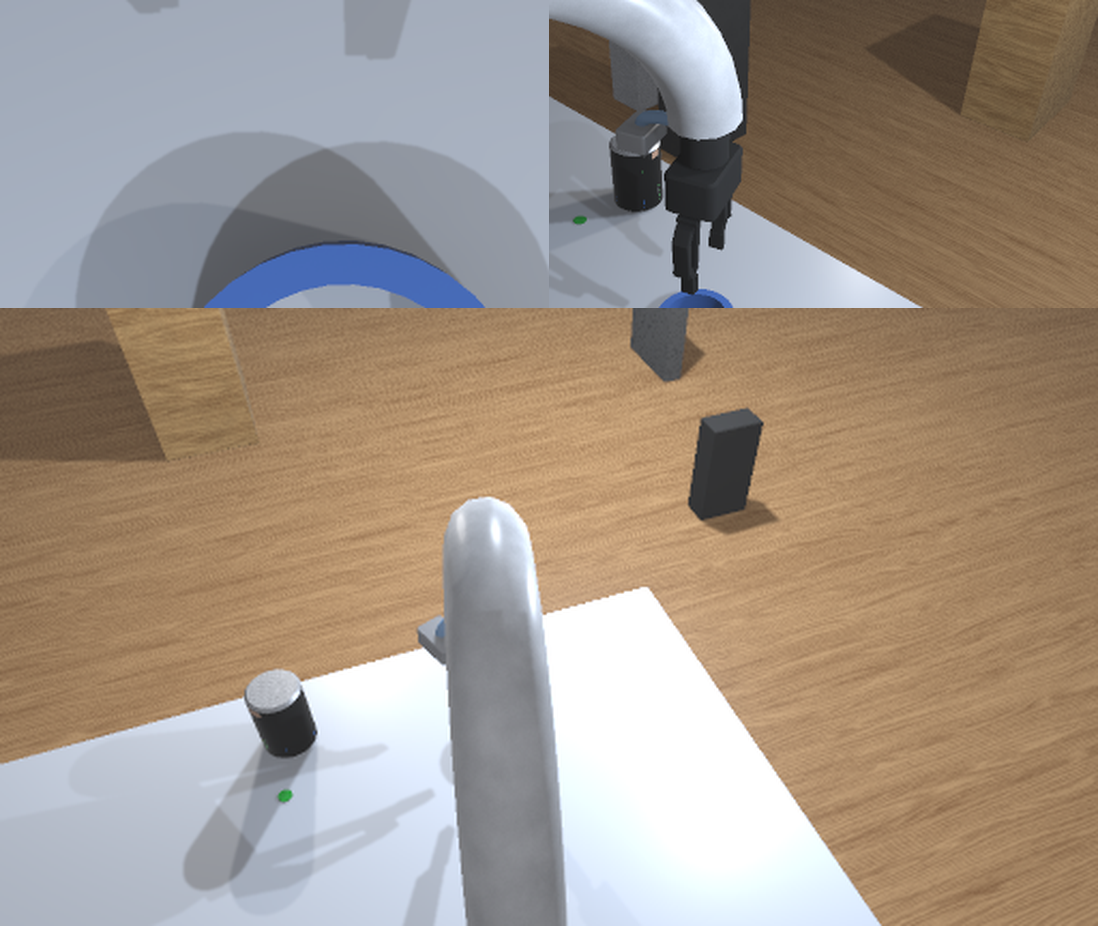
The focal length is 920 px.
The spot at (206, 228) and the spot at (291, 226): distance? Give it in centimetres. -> 2.4
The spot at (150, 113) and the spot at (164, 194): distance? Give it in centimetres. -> 2.3
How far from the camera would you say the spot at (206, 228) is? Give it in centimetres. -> 26.1
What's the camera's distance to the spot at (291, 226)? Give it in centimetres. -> 26.0
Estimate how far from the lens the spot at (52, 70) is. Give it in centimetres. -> 26.7
